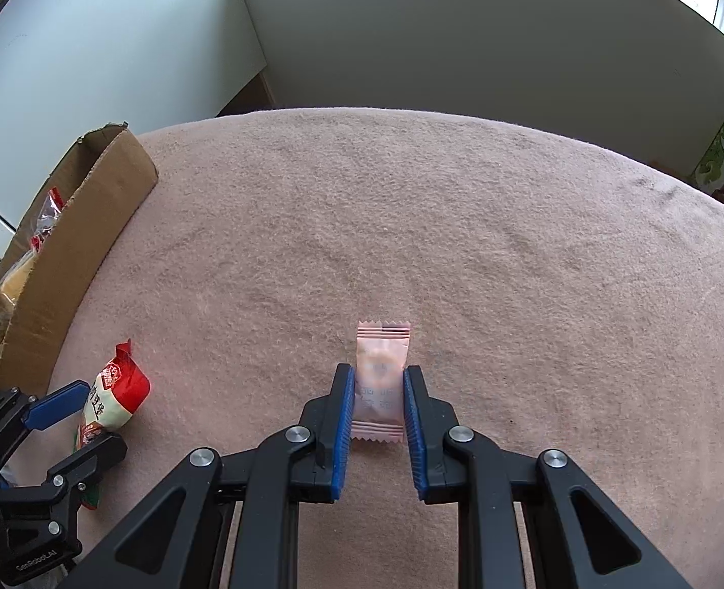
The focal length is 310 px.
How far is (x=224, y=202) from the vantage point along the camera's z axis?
0.191 m

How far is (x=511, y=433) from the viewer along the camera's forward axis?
0.364ft

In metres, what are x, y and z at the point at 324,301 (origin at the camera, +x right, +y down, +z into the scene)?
(-0.018, 0.003, 0.149)

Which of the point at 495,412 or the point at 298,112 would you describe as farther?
the point at 298,112

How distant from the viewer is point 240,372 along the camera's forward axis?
0.140m

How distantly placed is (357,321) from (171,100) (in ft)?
1.756

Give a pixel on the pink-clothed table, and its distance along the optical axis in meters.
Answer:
(474, 238), 0.151 meters

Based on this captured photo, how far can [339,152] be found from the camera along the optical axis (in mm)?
193

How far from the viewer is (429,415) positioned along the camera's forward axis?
88 mm

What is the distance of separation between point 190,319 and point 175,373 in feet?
0.103

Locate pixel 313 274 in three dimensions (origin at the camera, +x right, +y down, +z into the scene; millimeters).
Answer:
(-24, -10, 156)

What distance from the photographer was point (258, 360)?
142 mm

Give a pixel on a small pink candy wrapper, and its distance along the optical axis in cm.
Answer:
[381, 380], 11.9 cm

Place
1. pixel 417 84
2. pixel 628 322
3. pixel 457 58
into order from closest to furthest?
pixel 628 322 < pixel 457 58 < pixel 417 84

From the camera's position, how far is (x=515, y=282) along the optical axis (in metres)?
0.138

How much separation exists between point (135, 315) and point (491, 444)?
0.207 metres

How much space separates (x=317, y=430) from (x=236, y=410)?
0.068m

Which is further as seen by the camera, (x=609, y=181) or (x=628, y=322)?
(x=609, y=181)

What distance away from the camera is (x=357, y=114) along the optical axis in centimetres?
20.9
